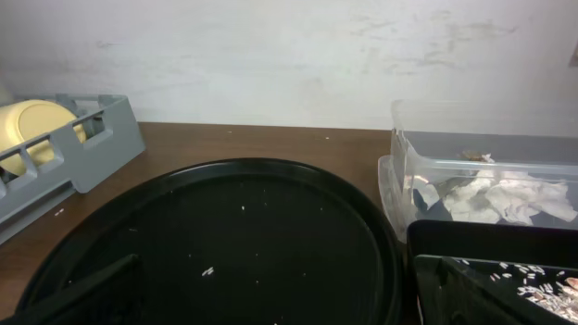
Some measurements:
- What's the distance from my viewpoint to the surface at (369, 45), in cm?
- 53.3 cm
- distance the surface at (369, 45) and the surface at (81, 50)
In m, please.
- 0.605 m
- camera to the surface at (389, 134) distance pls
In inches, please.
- 22.9 in
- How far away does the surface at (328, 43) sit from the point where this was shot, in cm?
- 54.4 cm
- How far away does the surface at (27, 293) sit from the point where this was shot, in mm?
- 270 mm
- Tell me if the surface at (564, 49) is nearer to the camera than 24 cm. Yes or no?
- no
